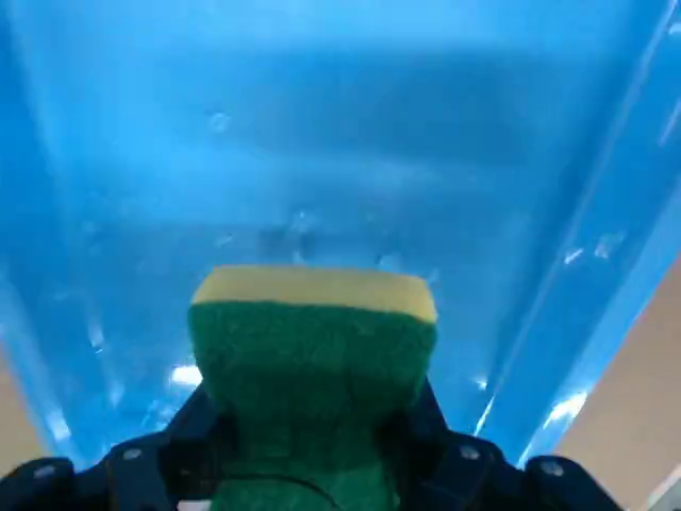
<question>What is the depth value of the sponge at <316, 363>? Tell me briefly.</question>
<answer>Depth: 10.7 cm.</answer>
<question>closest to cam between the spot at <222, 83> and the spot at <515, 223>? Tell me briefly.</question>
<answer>the spot at <222, 83></answer>
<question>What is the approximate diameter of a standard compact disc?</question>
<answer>About 12 centimetres</answer>
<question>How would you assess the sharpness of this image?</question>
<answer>The image is rather soft and blurry, with little fine detail visible.</answer>
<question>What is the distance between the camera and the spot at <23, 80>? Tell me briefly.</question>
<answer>Somewhere near 14.4 cm.</answer>
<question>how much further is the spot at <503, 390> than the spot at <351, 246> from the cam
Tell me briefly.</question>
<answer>About 4.4 cm.</answer>
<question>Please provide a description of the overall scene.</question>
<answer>A black gripper holds a green and yellow sponge in front of a shiny blue surface with raised sides, which resembles a tray or bin. Bright reflections appear on the blue surface, and a tan surface is visible at the lower left and on the right.</answer>
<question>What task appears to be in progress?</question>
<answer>Handling a sponge, possibly for wiping or placing</answer>
